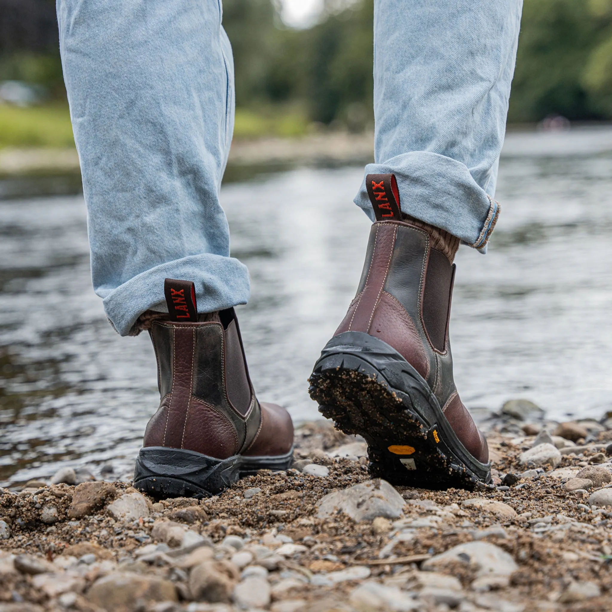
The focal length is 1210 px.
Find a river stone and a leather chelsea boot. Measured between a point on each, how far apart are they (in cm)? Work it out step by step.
River stone: pixel (475, 558), depth ≈ 93.9 cm
Leather chelsea boot: pixel (400, 360), depth ≈ 110.5 cm
Difference in the image plane ≈ 15.4 cm
Depth difference = 110.5 − 93.9 = 16.6 cm
Distance = √(difference in the image plane² + depth difference²) = √(15.4² + 16.6²) = 22.6 cm
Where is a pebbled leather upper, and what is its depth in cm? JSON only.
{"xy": [414, 314], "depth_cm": 114.8}
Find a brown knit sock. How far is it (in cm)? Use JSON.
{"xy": [436, 237], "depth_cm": 115.9}
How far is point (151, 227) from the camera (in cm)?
115.2
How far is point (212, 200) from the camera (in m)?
1.184
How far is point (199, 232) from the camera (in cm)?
117.9
